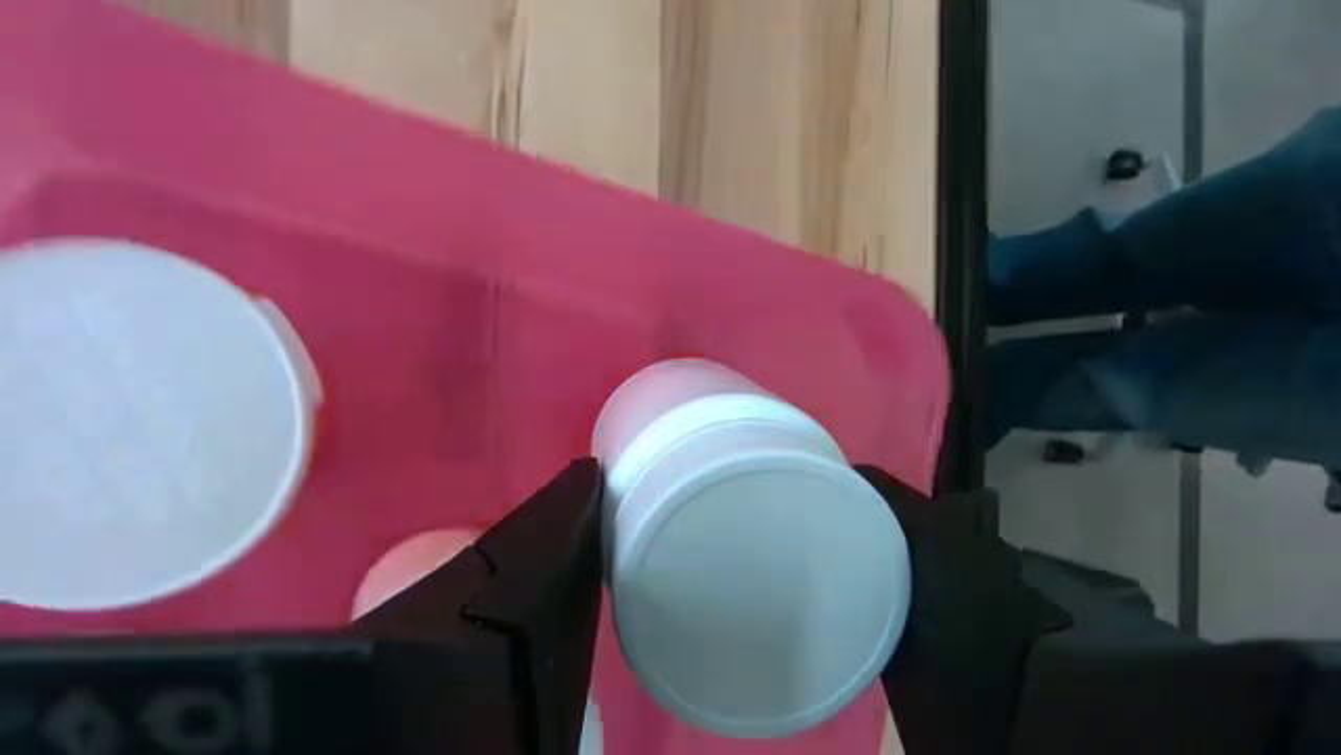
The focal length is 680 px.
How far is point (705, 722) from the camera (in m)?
0.079
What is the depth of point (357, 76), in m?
0.155
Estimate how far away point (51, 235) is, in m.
0.135
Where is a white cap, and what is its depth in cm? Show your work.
Location: (160, 391)
Opposite edges: (160, 252), (160, 596)
Span in pixels = 596 - 252 = 344 px
True span ≈ 4.4 cm
Distance = focal length × true span / span in pixels = 680 × 4.4 / 344 = 8.7 cm
